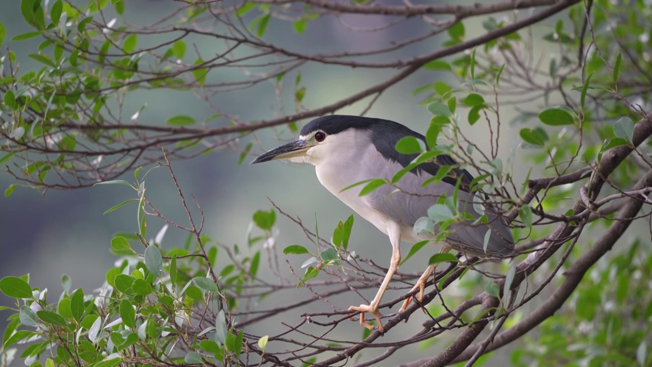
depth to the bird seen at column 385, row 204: 117.7 centimeters
